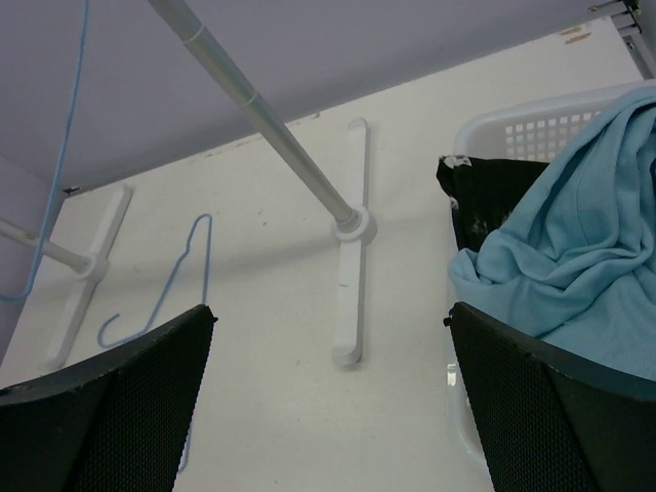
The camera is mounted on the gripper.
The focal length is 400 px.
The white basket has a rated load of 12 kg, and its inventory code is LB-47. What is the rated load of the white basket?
12 kg.
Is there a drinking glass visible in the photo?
No, there is no drinking glass visible in the photo.
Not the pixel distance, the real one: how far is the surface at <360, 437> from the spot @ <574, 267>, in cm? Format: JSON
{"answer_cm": 27.8}
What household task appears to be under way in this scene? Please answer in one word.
Laundry.
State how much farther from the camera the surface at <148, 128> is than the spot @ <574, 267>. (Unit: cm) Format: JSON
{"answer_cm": 50.6}
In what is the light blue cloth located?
The light blue cloth is in a white plastic basket.
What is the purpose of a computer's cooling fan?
A cooling fan moves air through a computer to carry heat away from its components.
